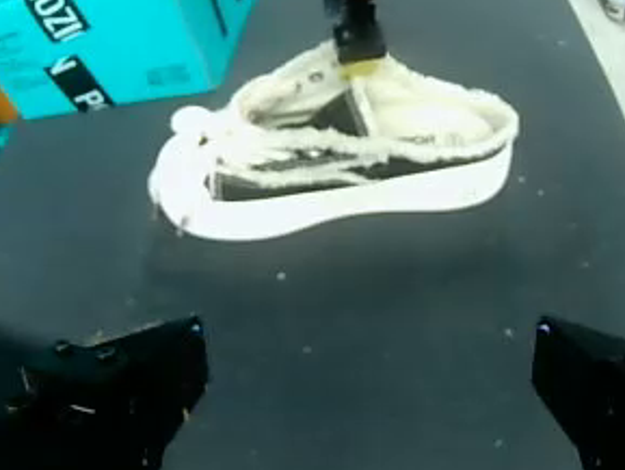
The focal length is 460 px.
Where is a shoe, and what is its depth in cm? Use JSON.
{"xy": [314, 144], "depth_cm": 24.9}
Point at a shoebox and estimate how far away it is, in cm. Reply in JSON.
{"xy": [126, 11], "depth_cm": 34.0}
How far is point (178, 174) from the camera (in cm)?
30.0
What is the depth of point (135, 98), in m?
0.425
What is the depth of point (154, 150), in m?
0.387
